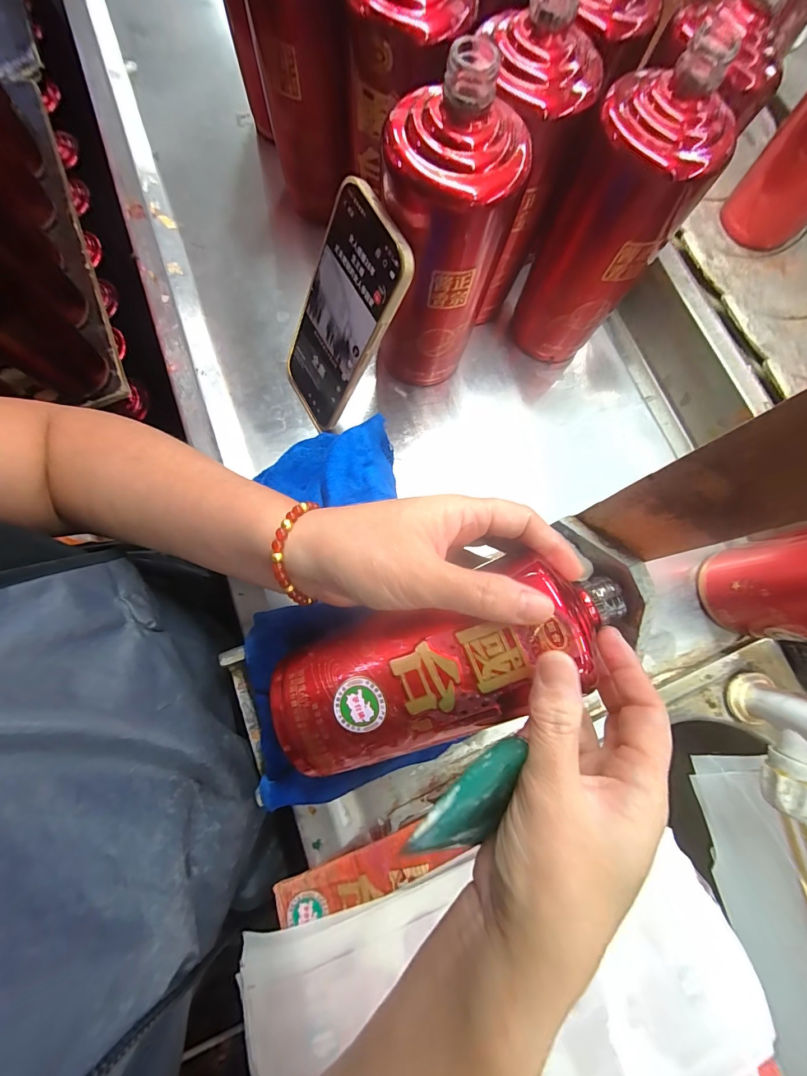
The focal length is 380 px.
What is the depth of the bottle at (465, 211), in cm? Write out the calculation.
Edge pixels: (457, 39), (452, 374)
True size parallel to the image plane ≈ 24.1 cm
Size in the image = √((457 - 452)² + (374 - 39)²) = 335 px
Distance = focal length × true size / size in the image = 380 × 24.1 / 335 = 27.3 cm
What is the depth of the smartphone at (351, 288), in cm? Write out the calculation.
Edge pixels: (382, 204), (316, 428)
True size parallel to the image plane ≈ 17.4 cm
Size in the image = √((382 - 316)² + (428 - 204)²) = 234 px
Distance = focal length × true size / size in the image = 380 × 17.4 / 234 = 28.3 cm
